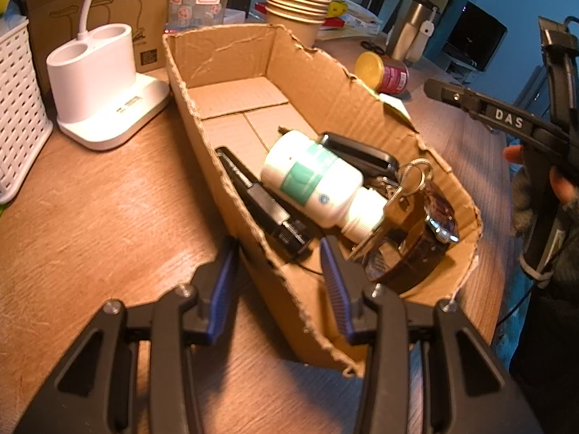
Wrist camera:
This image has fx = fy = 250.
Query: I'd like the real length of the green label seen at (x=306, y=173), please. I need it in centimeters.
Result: 3.6 centimeters
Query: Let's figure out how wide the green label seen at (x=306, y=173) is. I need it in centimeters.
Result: 1.7 centimeters
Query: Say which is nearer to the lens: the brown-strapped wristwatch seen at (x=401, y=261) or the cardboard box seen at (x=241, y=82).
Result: the brown-strapped wristwatch
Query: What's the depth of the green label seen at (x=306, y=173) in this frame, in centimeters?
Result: 13.8 centimeters
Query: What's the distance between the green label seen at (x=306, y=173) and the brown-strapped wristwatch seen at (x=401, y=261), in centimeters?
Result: 6.9 centimeters
